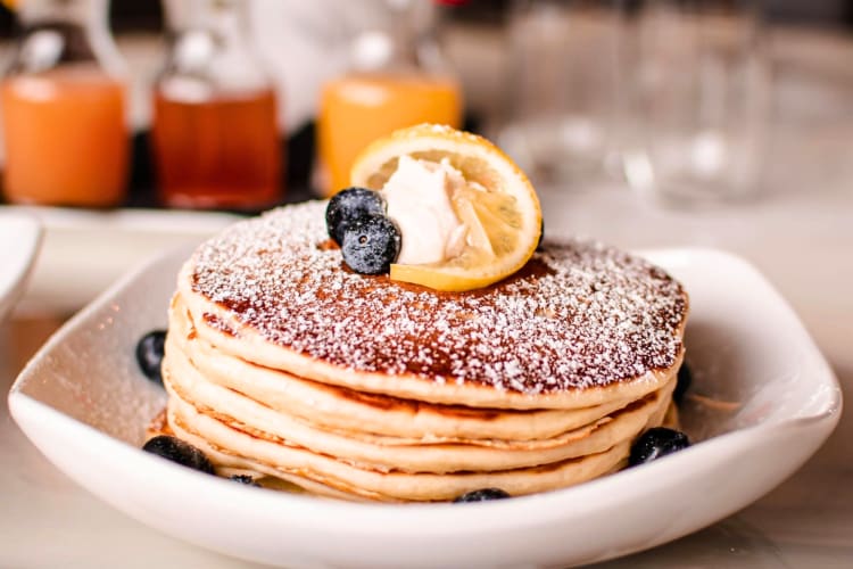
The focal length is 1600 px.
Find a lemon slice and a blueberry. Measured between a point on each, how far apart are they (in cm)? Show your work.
Lemon slice: pixel (473, 204), depth ≈ 42.5 cm
Blueberry: pixel (179, 453), depth ≈ 39.4 cm
Difference in the image plane ≈ 9.6 cm
Depth difference = 42.5 - 39.4 = 3.1 cm
Distance = sqrt(difference in the image plane^2 + depth difference^2) = sqrt(9.6^2 + 3.1^2) = 10.1 cm
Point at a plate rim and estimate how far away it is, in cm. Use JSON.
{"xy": [440, 513], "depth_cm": 33.2}
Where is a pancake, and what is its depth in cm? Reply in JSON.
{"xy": [417, 367], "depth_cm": 37.5}
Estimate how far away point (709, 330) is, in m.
0.482
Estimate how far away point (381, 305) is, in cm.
40.1
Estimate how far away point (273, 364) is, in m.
0.382
